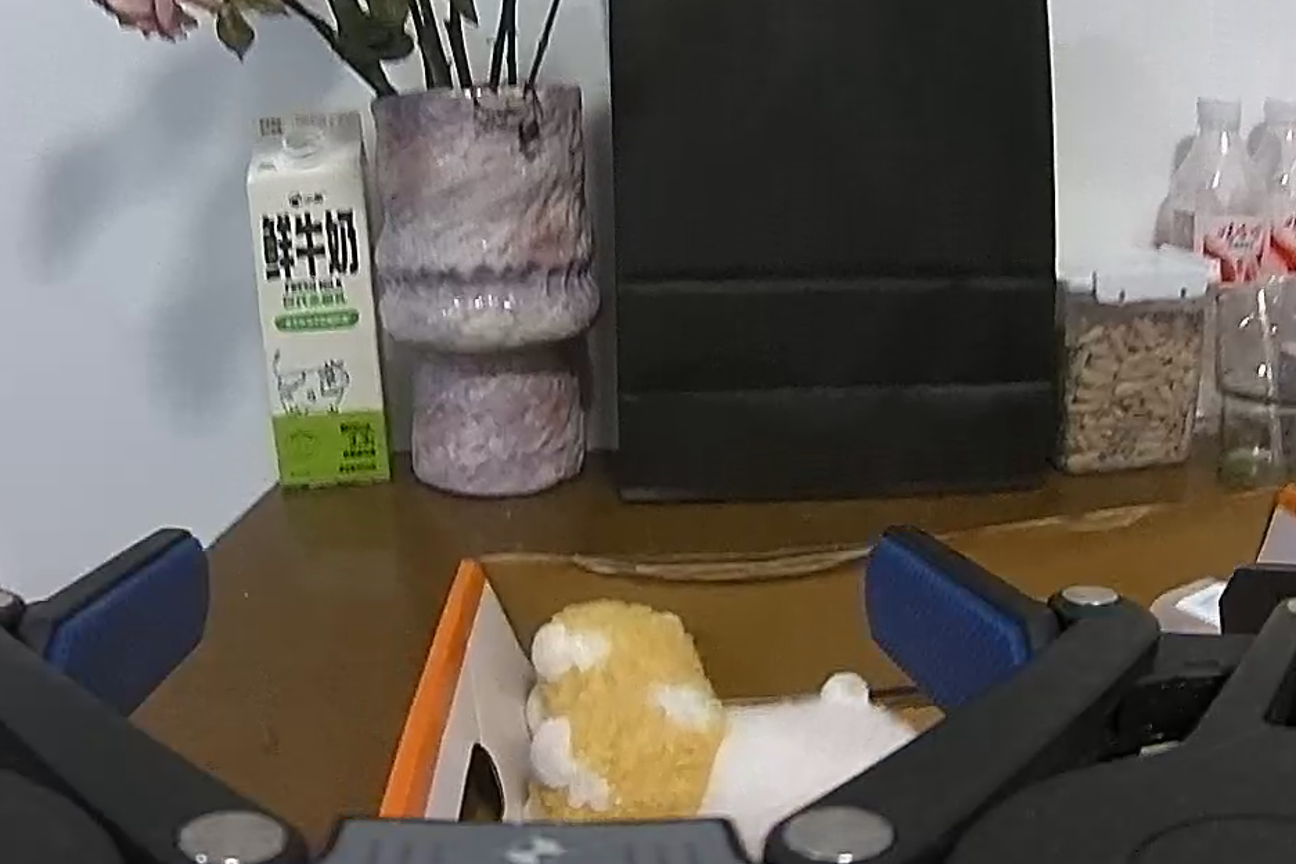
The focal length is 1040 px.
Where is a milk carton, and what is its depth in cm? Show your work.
Position in the image: (305, 176)
Endpoints: (301, 114), (332, 484)
Size in pixels = √((332 - 301)² + (484 - 114)²) = 371 px
Physical size ≈ 23.8 cm
Depth = focal length × physical size / size in pixels = 1040 × 23.8 / 371 = 66.7 cm
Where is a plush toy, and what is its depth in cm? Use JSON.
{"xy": [627, 720], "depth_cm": 27.4}
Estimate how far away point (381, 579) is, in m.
0.512
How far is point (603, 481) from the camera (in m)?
0.641
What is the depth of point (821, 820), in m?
0.061
